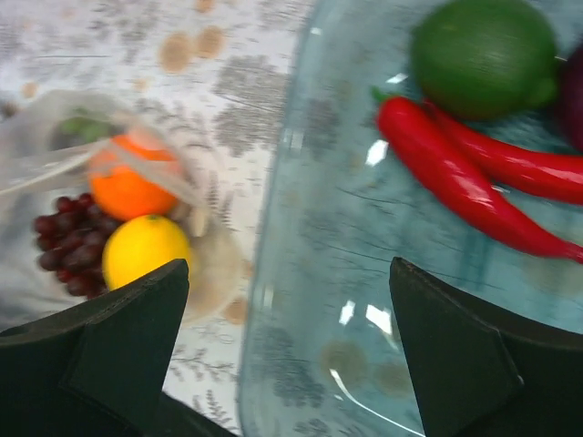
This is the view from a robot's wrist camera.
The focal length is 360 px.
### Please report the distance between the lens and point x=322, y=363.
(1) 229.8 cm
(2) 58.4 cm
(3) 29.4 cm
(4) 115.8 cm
3

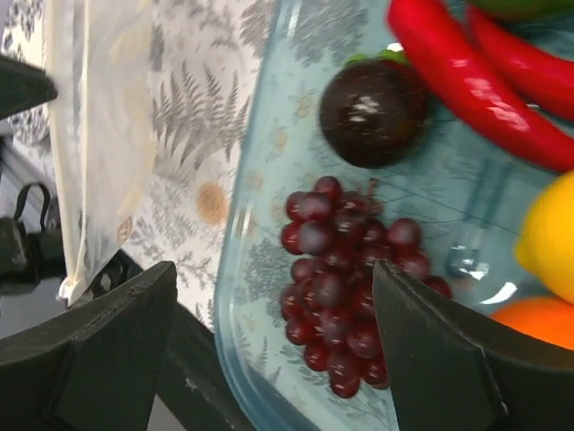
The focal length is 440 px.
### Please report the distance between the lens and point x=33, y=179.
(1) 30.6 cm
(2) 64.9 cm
2

